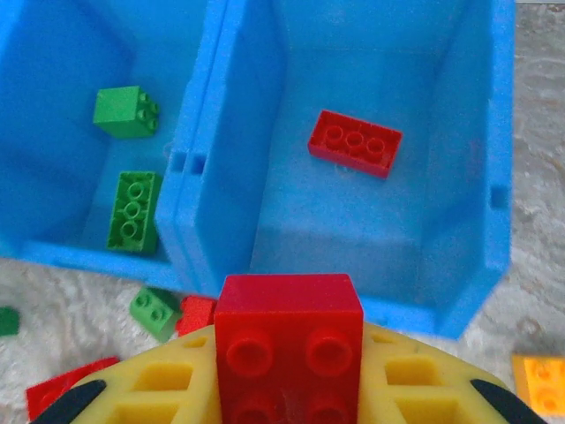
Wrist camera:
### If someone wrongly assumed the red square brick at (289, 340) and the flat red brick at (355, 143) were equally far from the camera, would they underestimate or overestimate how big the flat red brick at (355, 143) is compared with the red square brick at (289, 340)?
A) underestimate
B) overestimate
A

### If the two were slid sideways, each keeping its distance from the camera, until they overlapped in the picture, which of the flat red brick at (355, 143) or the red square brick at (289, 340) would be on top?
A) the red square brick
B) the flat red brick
A

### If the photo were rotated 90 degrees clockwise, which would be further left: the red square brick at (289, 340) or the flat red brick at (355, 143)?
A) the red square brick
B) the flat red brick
A

